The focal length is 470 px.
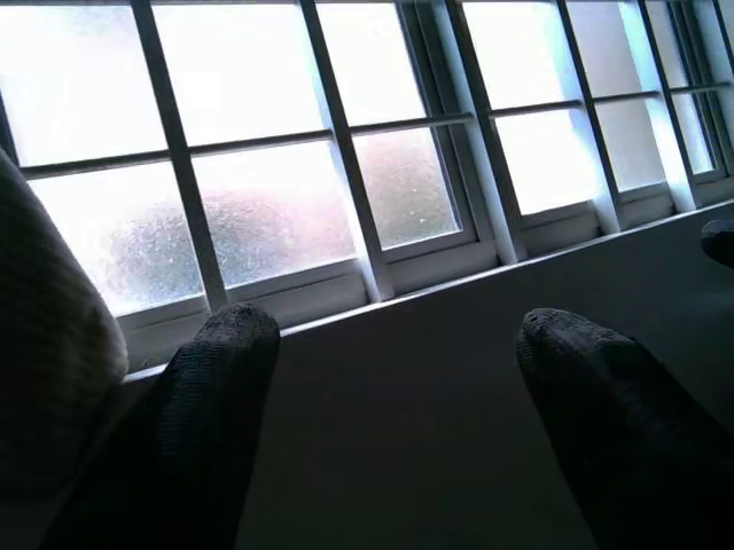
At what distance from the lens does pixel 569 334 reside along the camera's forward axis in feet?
0.274

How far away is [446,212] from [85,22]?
16.69 inches

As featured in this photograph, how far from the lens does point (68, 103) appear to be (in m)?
0.425

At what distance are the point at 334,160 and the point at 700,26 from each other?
769 millimetres

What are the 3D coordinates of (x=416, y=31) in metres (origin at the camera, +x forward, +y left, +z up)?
(0.583, -0.060, 0.308)

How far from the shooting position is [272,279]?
1.572 ft

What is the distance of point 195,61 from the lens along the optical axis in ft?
1.557

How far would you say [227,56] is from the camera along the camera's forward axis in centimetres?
48.7

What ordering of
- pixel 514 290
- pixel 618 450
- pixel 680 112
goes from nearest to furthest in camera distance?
pixel 618 450
pixel 514 290
pixel 680 112

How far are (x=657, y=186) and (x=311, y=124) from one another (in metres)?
0.559

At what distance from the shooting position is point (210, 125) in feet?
1.551

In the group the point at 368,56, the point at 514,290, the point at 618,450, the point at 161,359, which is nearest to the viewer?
the point at 618,450

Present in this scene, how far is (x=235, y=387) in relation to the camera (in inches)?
2.92

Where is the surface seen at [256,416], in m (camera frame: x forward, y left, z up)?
(0.091, 0.022, -0.028)

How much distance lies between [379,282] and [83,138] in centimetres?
31.2

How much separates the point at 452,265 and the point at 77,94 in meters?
0.422

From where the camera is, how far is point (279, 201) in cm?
49.5

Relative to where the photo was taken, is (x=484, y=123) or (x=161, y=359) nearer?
(x=161, y=359)

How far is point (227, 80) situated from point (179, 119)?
0.085m

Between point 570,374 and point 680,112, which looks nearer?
point 570,374

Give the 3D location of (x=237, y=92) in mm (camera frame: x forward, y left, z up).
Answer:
(488, 139, 193)

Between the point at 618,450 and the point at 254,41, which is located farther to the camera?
the point at 254,41

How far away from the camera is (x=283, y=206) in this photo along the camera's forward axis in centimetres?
49.7
